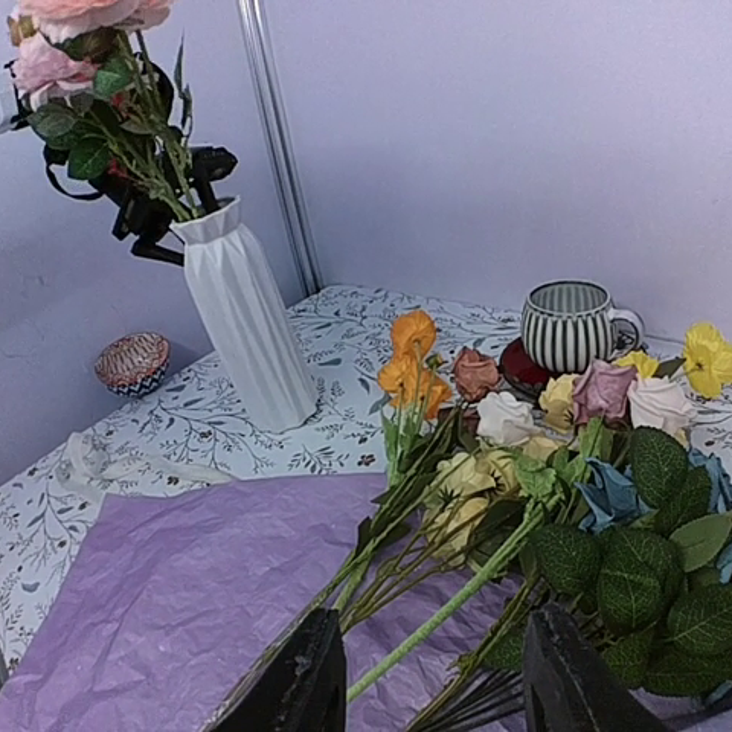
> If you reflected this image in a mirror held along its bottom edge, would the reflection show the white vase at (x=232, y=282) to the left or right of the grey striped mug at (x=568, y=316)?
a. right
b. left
b
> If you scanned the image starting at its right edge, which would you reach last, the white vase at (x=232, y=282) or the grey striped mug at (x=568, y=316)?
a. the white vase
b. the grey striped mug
a
